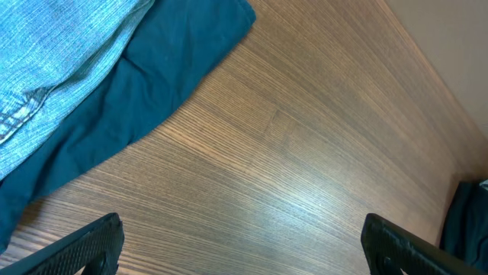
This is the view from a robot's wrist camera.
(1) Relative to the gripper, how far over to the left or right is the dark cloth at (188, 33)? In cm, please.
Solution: left by 5.5
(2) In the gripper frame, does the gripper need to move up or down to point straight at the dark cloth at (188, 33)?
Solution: up
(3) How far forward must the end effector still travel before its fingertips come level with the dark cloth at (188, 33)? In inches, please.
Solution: 7.7
